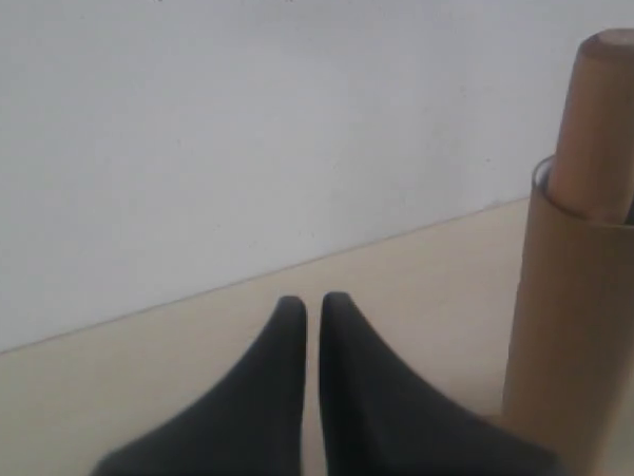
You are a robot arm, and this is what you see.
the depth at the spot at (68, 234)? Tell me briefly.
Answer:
Maybe 46.6 cm.
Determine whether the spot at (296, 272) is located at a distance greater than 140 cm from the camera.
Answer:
No
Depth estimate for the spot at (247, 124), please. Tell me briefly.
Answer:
45.6 cm from the camera.
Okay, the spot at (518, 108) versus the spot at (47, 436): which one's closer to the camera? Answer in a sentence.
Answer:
It looks like the spot at (47, 436) is nearer.
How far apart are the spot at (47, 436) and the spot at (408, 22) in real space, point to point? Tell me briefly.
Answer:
Estimated: 46.7 cm.
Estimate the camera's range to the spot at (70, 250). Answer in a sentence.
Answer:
It's roughly 47.6 cm from the lens.
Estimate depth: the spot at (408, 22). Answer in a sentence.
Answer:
The camera is 44.0 cm from the spot at (408, 22).
